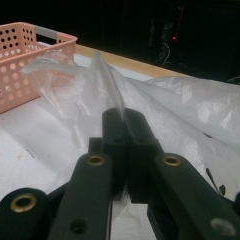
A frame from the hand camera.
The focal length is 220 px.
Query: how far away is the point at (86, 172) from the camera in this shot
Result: ~6.6 centimetres
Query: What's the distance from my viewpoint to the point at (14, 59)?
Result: ~30.3 centimetres
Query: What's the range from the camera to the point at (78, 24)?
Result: ~146.6 centimetres
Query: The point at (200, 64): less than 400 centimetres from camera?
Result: yes
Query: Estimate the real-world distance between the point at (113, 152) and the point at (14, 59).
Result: ~28.6 centimetres
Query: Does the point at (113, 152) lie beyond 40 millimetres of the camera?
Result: yes
